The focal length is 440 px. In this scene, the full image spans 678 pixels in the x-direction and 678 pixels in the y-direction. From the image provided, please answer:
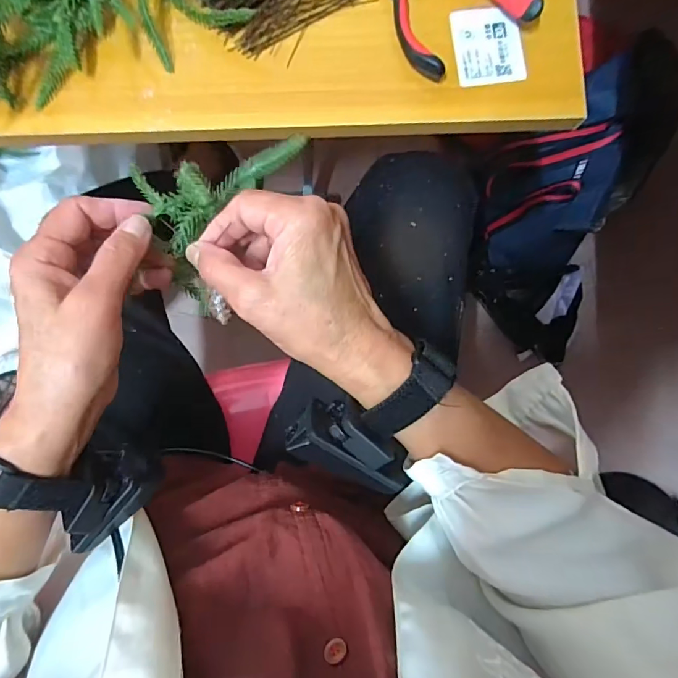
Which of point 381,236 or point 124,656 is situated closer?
point 124,656

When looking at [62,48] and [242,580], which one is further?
[62,48]

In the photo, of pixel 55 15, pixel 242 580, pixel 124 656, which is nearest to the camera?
pixel 124 656

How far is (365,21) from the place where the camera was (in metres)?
0.345

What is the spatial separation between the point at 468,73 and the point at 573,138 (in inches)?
17.83

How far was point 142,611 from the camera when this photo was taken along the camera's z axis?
202 millimetres

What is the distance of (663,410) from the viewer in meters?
0.846

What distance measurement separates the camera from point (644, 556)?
0.240 meters

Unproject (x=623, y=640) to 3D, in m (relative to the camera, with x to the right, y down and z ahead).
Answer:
(0.135, 0.146, 0.219)

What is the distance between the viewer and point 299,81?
340 mm

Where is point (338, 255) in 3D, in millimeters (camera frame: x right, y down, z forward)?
(-2, -42, 226)

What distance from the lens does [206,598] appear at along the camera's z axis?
0.764ft

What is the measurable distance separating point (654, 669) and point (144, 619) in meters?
0.238

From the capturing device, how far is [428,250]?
36.6 centimetres

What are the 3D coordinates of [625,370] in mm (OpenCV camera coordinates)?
(545, 65, 909)

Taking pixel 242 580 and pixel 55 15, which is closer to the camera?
pixel 242 580

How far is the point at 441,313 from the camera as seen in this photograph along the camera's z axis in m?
0.375

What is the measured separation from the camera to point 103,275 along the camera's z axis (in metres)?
0.214

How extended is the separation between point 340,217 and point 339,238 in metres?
0.014

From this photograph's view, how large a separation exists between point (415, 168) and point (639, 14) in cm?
82.1

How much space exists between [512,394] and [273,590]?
0.200 metres

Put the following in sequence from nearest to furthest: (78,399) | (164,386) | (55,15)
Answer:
(78,399) < (55,15) < (164,386)

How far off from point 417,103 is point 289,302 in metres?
0.212
